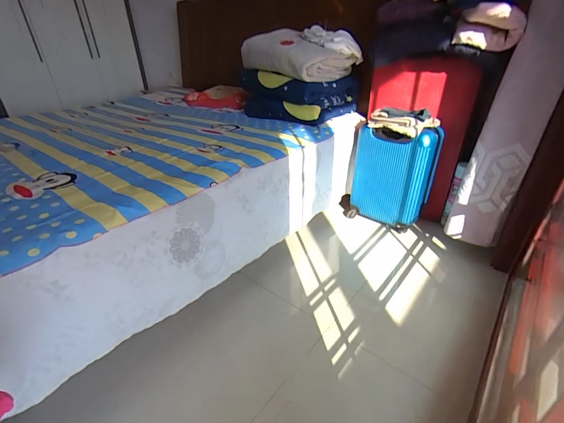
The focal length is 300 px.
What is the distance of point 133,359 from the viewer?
0.990 metres

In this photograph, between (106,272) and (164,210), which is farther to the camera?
(164,210)

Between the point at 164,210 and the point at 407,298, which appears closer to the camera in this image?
the point at 164,210

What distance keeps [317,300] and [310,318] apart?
9.7cm

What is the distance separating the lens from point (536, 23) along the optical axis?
101.3cm

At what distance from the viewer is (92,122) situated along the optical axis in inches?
72.46

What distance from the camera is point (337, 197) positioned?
1.748m

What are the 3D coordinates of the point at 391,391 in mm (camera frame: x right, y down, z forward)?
(316, 522, 877)

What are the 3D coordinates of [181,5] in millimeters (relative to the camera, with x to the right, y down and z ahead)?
(-765, -1564, 2313)

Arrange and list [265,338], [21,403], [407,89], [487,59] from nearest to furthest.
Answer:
1. [21,403]
2. [265,338]
3. [487,59]
4. [407,89]

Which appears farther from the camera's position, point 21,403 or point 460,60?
point 460,60

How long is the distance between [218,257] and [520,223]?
1209 mm

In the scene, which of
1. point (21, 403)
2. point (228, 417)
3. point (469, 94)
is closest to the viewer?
point (21, 403)

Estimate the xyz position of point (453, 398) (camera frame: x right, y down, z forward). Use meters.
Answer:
(0.496, 0.542, 0.878)

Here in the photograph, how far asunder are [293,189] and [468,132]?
0.857 m

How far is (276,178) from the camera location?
1180 mm

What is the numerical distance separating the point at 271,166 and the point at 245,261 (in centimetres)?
37.9

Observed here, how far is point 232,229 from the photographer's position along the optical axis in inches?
43.52

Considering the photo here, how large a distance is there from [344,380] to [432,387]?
0.837 feet

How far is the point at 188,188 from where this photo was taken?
3.115 feet

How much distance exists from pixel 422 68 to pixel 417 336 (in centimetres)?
114.9

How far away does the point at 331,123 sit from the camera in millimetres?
1615

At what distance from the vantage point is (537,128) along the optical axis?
1.113m
